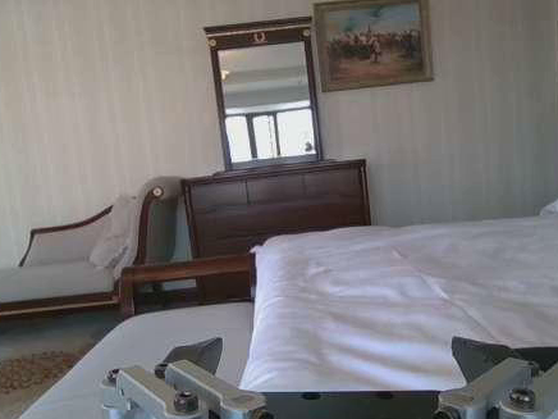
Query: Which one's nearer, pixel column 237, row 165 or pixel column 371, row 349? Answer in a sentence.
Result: It looks like pixel column 371, row 349 is nearer.
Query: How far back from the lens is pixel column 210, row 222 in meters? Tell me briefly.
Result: Close to 3.20 m.
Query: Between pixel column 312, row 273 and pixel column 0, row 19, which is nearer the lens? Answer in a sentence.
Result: The closer one is pixel column 312, row 273.
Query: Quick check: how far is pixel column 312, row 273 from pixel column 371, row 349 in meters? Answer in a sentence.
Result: They're about 0.51 m apart.
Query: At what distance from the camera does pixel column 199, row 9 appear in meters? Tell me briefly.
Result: About 3.59 m from the camera.
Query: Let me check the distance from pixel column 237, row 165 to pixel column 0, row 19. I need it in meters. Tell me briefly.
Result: Best guess: 1.89 m.
